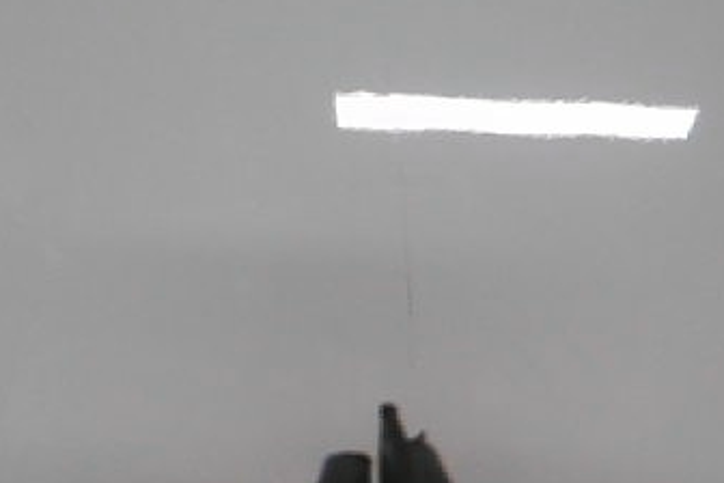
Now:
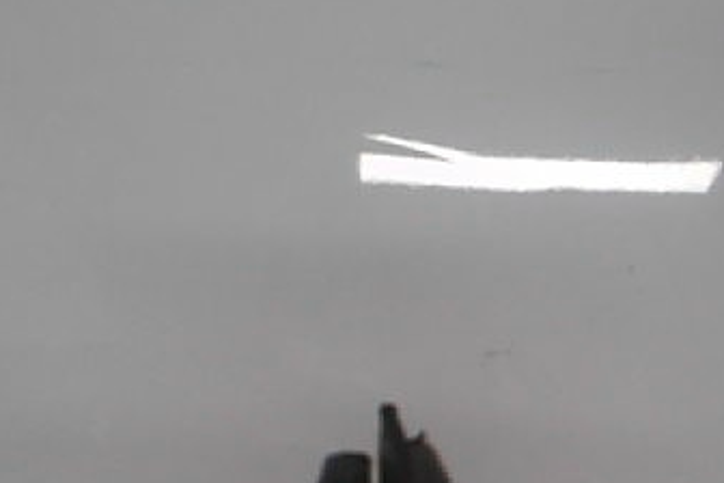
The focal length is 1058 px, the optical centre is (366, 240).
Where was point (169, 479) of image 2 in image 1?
[102, 125]
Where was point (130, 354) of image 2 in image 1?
out of view
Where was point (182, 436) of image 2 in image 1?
[116, 74]
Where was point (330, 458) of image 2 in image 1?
on the gripper
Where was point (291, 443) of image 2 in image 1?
[246, 78]
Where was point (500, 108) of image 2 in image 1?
out of view
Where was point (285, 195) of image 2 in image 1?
out of view
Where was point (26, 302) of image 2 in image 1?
out of view
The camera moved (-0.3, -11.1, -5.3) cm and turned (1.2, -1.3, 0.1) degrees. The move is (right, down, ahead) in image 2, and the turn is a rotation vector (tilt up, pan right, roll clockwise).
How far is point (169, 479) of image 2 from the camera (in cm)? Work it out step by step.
In image 1: (102, 125)
Lens distortion: small
Without the rotation = (102, 125) rotated by (-1.2, 1.3, -0.1) degrees = (128, 148)
Parallax in y = 148 - 479 = -331 px
Pixels from centre = 148 - 240 = -92 px
Depth = (focal length * move down - pixels from centre * move ahead) / parallax = (1058 * (-11.1) - (-92) * (-5.3)) / (-331) = (-11743.8 - 487.6) / (-331) = -12231.4 / (-331) = 37.0 cm
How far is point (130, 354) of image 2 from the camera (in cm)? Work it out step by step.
In image 1: out of view, so can't triangulate
Depth: about 37.3 cm
